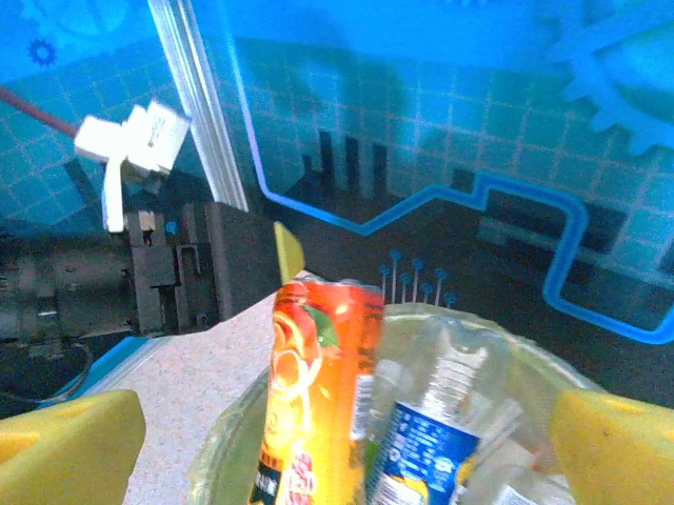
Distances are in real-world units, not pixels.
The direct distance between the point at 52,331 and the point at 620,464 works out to 22 cm.
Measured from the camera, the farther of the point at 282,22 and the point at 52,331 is the point at 282,22.
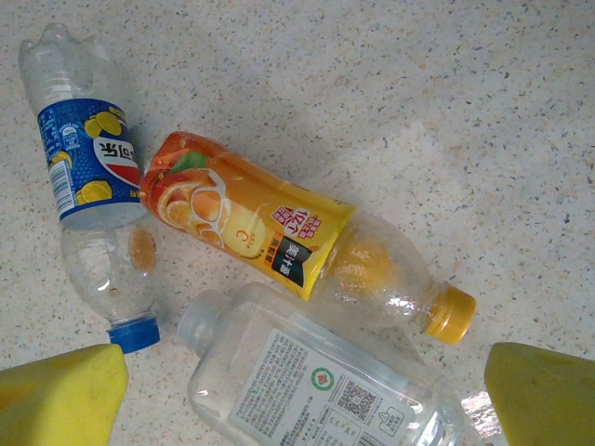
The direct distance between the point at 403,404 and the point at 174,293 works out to 18 cm.
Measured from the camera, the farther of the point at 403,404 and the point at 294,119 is the point at 294,119.
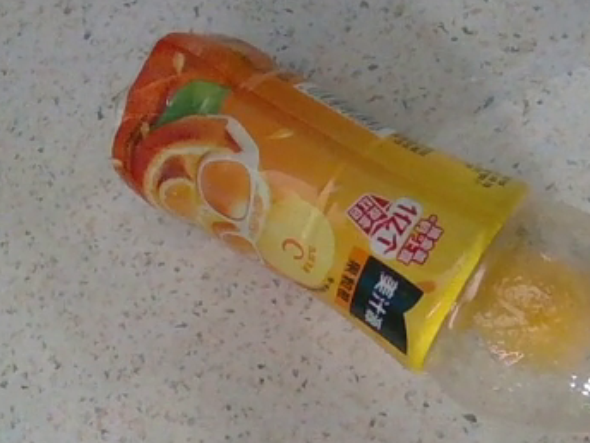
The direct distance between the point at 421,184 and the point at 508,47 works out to 8 cm.
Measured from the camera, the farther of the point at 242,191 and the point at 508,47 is the point at 508,47.
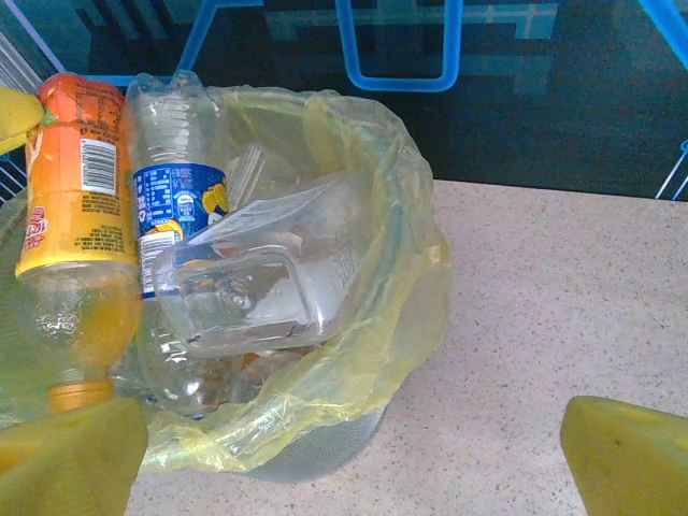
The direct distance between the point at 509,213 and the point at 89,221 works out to 49 cm.
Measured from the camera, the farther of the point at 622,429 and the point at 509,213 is the point at 509,213.
